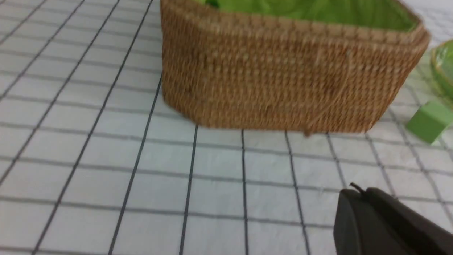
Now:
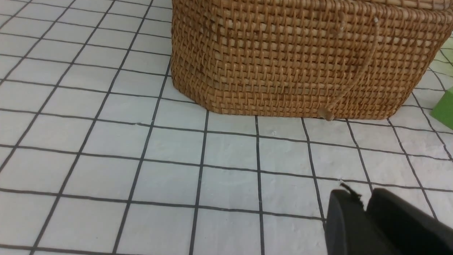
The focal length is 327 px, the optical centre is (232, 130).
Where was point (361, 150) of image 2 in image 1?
[339, 161]
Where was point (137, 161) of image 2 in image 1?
[130, 173]
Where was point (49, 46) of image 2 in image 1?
[45, 64]
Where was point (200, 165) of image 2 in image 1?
[189, 175]
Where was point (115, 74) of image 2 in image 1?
[108, 91]
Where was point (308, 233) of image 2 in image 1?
[289, 237]
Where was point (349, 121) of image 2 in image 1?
[329, 134]
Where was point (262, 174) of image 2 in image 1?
[246, 184]
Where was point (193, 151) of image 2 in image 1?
[183, 162]
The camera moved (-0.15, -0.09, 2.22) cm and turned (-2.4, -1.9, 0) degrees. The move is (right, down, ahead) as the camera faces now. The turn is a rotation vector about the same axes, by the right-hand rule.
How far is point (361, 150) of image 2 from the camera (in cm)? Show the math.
Same point in image 1: (339, 161)
Lens distortion: small
Without the rotation = (339, 161) rotated by (2.4, 1.9, 0) degrees = (351, 148)
Shift in x = 351 - 361 = -10 px
Pixels from centre = 351 - 232 = 119 px
Depth = (focal length · move right - pixels from centre · move ahead) / shift = (327 · (-0.15) - 119 · 2.22) / (-10) = (-49.05 - 264.18) / (-10) = -313.23 / (-10) = 31.3 cm
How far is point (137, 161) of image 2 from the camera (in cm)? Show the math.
Same point in image 1: (130, 173)
Lens distortion: small
Without the rotation = (130, 173) rotated by (2.4, 1.9, 0) degrees = (142, 159)
Shift in x = 142 - 137 = 5 px, too small to triangulate
Depth by eye ≈ 25.8 cm
